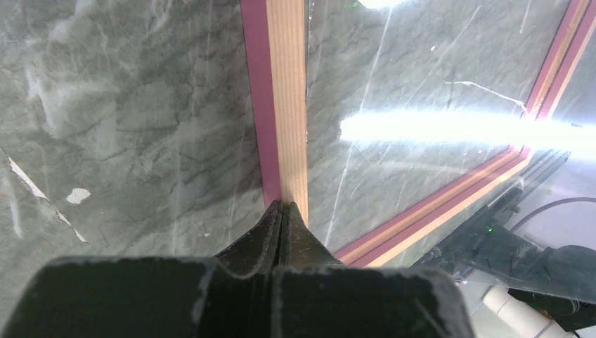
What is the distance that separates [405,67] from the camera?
0.182m

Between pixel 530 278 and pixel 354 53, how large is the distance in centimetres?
36.2

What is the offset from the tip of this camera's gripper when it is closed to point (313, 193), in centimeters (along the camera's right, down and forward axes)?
(1.6, -0.3, 3.8)

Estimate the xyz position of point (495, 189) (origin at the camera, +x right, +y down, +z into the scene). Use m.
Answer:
(0.252, 0.023, 0.383)

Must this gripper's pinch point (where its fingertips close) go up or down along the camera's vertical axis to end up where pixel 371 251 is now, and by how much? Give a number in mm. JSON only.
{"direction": "down", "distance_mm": 51}

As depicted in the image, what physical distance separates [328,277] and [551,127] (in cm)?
52.5

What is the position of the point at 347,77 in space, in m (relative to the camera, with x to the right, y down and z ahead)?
(0.027, -0.049, 0.159)

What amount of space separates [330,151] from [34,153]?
0.436 feet

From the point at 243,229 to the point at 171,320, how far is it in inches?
5.53

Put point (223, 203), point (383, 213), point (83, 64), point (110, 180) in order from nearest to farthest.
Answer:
point (83, 64)
point (110, 180)
point (223, 203)
point (383, 213)

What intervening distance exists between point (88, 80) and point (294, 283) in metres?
0.102

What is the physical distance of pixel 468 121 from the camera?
26.3 centimetres

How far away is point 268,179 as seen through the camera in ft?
0.494

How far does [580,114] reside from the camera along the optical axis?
48.0cm

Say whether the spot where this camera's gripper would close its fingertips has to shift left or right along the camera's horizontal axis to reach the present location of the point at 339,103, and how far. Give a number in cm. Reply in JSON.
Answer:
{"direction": "right", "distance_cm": 2.9}

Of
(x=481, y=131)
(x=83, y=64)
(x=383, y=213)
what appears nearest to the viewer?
(x=83, y=64)

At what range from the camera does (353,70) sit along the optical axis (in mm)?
159

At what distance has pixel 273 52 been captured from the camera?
0.108 meters

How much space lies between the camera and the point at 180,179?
5.20 inches

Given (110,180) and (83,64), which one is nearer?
(83,64)

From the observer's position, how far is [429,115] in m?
0.222

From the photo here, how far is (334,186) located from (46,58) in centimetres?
15.2

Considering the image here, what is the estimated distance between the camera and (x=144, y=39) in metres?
0.100

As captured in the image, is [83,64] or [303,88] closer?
[83,64]

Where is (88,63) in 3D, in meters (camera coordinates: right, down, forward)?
(-0.066, -0.034, 0.095)

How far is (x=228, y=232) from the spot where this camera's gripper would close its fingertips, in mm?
37
